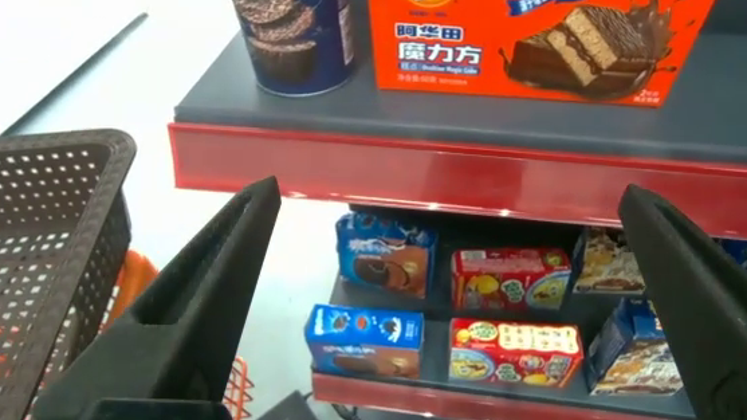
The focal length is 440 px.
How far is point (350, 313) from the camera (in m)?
0.53
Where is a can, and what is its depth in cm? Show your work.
Position in the image: (290, 6)
Opposite edges: (244, 35), (352, 35)
Size in the image = 352 - 244 = 108 px
Real size ≈ 6.1 cm
Distance from the camera = focal length · real size / size in the image = 440 · 6.1 / 108 = 24.9 cm
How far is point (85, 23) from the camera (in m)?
2.07
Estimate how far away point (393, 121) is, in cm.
25.0
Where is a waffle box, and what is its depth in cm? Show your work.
Position in the image: (555, 36)
Opposite edges: (373, 40), (694, 40)
Size in the image = 694 - 373 = 321 px
Real size ≈ 16.7 cm
Distance from the camera = focal length · real size / size in the image = 440 · 16.7 / 321 = 22.9 cm
